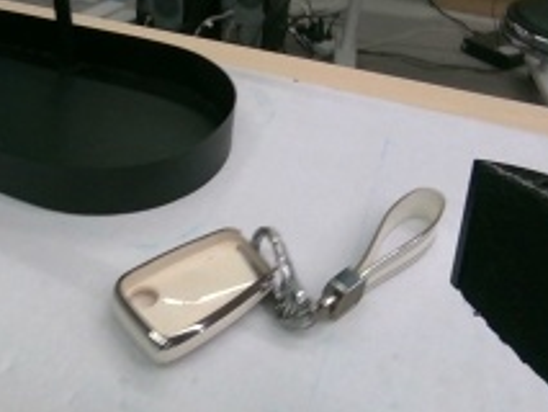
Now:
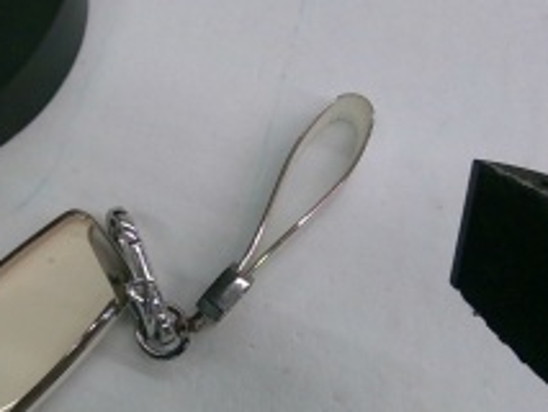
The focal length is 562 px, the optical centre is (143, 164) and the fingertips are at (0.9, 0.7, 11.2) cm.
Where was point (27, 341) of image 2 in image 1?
[190, 299]
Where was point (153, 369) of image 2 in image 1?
[286, 343]
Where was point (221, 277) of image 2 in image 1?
[341, 274]
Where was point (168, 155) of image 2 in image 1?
[290, 221]
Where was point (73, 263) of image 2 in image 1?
[226, 260]
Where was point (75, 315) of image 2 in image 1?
[228, 288]
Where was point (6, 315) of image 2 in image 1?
[175, 283]
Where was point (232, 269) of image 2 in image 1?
[349, 269]
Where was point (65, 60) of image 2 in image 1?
[215, 164]
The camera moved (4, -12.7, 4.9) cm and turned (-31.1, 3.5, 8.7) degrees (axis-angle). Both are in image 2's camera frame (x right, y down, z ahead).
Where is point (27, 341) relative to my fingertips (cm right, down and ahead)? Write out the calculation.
Match in image 1: (190, 299)
Lens distortion: small
With the camera's turn undone = (190, 299) rotated by (31.1, -3.5, -8.7) degrees = (152, -19)
Disparity in y = -19 - 341 = -360 px
Pixels from centre = -19 - 164 = -183 px
Depth = (focal length * move down - pixels from centre * move ahead) / disparity = (562 * (-12.7) - (-183) * 4.9) / (-360) = (-7137.4 - (-896.7)) / (-360) = -6240.7 / (-360) = 17.3 cm
Right of the camera = (x - centre x) * depth / focal length = (27 - 143) * 17.3 / 562 = -3.6 cm
Down from the camera = (y - centre y) * depth / focal length = (341 - 164) * 17.3 / 562 = 5.4 cm
From the fingertips = (right, down, depth) - fingertips = (-3.6, 5.4, 17.3) - (0.9, 0.7, 11.2) = (-4.5, 4.7, 6.1) cm
Between the fingers? no
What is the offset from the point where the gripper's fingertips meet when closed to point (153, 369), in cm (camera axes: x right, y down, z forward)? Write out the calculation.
Match in image 1: (286, 343)
Lens distortion: small
With the camera's turn undone = (286, 343) rotated by (31.1, -3.5, -8.7) degrees = (249, 10)
Disparity in y = 10 - 369 = -359 px
Pixels from centre = 10 - 164 = -154 px
Depth = (focal length * move down - pixels from centre * move ahead) / disparity = (562 * (-12.7) - (-154) * 4.9) / (-359) = (-7137.4 - (-754.6)) / (-359) = -6382.8 / (-359) = 17.8 cm
Right of the camera = (x - centre x) * depth / focal length = (153 - 143) * 17.8 / 562 = 0.3 cm
Down from the camera = (y - centre y) * depth / focal length = (369 - 164) * 17.8 / 562 = 6.5 cm
From the fingertips = (right, down, depth) - fingertips = (0.3, 6.5, 17.8) - (0.9, 0.7, 11.2) = (-0.6, 5.8, 6.6) cm
Between the fingers? no
